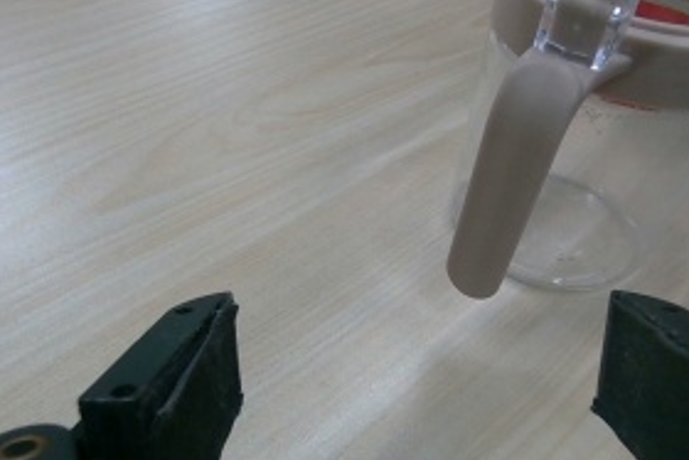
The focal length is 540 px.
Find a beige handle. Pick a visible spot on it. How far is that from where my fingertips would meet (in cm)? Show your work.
Where the fingertips would meet: at (424, 321), depth: about 11.4 cm
Beige handle: at (547, 84), depth: about 11.6 cm
Forward = object depth - fingertip depth = 11.6 - 11.4 = 0.2 cm
Right of the fingertips: about 2.7 cm
Down from the fingertips: about -5.1 cm
Total distance = sqrt(forward^2 + right^2 + down^2) = sqrt(0.2^2 + 2.7^2 + (-5.1)^2) = 5.8 cm
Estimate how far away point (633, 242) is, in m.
0.178
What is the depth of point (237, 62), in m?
0.279
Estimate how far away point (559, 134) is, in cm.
12.0
